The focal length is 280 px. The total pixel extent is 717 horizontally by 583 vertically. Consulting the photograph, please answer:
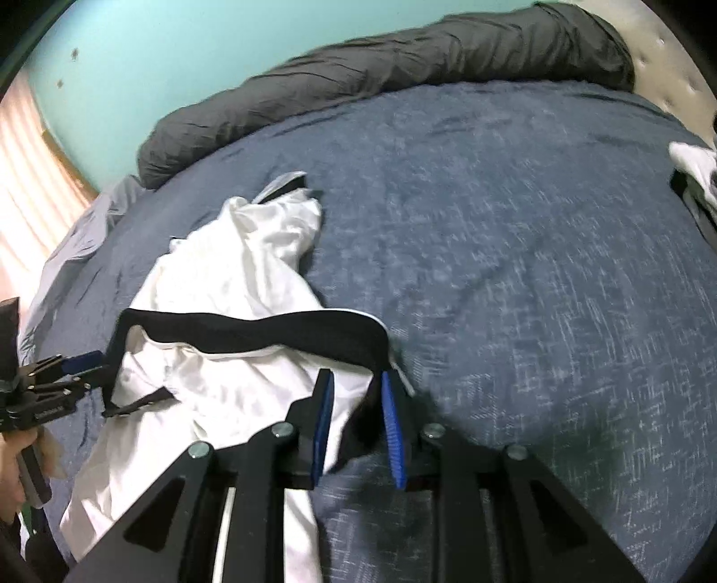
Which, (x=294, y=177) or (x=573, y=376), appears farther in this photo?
(x=294, y=177)

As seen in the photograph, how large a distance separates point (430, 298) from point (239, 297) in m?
0.146

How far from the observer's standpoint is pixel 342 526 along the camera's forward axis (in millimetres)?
125

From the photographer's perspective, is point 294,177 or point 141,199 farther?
point 141,199

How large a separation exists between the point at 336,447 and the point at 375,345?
0.066 metres

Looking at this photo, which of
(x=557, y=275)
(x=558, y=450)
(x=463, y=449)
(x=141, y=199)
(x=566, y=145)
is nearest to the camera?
(x=463, y=449)

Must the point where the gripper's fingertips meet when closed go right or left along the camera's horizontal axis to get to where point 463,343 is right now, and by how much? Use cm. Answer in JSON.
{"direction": "right", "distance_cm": 6.6}

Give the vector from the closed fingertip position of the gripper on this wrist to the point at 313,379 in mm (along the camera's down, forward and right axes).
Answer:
(11, 47, -30)

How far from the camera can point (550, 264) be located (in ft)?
0.568

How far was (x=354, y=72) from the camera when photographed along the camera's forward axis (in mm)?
555

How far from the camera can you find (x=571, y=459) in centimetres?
9.9

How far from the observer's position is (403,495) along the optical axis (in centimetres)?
12.6

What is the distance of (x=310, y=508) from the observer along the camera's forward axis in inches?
5.19

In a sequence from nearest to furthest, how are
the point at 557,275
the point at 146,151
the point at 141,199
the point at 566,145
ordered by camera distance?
the point at 557,275 → the point at 566,145 → the point at 146,151 → the point at 141,199

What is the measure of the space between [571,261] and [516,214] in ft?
0.228

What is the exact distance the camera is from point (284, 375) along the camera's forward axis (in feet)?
0.579

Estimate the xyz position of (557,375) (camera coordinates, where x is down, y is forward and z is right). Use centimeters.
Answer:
(4.1, 13.0, 11.9)

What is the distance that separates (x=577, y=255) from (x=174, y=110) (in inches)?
52.60

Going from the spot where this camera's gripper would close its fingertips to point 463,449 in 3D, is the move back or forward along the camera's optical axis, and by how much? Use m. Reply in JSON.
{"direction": "back", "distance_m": 0.060}

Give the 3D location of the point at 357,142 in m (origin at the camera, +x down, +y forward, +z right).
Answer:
(-0.278, 0.412, 0.000)

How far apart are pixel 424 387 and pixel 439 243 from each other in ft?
0.401

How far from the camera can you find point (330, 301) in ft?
0.720

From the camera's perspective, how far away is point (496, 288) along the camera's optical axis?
18.0cm

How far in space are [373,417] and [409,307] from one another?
8.2 cm

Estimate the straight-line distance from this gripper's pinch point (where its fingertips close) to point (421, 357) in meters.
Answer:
0.059

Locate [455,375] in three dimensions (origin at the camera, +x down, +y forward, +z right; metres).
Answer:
(0.042, 0.158, 0.060)

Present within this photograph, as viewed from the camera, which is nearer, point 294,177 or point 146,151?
point 294,177
